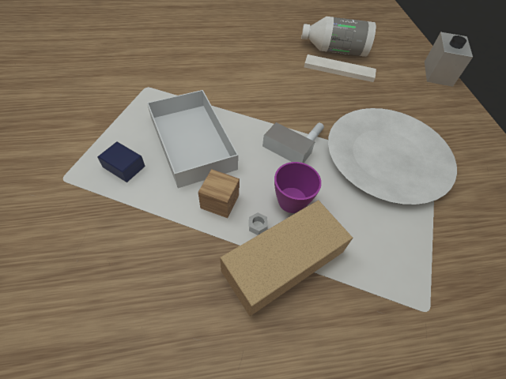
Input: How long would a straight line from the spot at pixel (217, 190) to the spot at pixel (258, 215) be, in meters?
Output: 0.069m
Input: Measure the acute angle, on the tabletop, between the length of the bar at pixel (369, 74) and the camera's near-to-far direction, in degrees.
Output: 79 degrees
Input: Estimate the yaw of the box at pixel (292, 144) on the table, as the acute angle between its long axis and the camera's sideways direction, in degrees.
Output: 34 degrees
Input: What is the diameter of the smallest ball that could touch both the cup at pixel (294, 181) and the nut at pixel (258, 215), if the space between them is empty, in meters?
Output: 0.028m
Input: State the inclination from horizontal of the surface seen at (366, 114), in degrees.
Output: 11 degrees
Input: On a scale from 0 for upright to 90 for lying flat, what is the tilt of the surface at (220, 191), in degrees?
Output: 90 degrees
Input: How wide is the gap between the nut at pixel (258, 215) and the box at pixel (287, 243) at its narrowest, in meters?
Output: 0.016m
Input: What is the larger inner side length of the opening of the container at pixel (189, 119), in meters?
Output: 0.161m
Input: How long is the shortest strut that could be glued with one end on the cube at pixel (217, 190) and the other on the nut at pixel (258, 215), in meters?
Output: 0.030m
